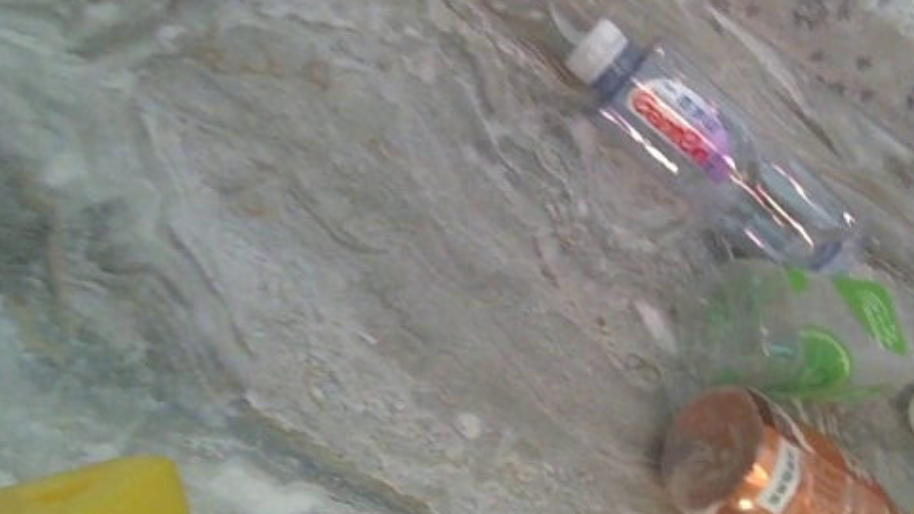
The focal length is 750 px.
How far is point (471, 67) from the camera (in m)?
0.380
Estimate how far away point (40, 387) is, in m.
0.235
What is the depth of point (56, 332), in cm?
24.3
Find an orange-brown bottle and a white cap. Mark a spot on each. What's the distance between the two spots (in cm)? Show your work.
Orange-brown bottle: at (751, 474), depth ≈ 28.5 cm
White cap: at (598, 48), depth ≈ 37.5 cm
Difference across the image ≈ 19.0 cm
Depth difference = 37.5 − 28.5 = 9.0 cm
Distance = √(difference across the image² + depth difference²) = √(19.0² + 9.0²) = 21.0 cm
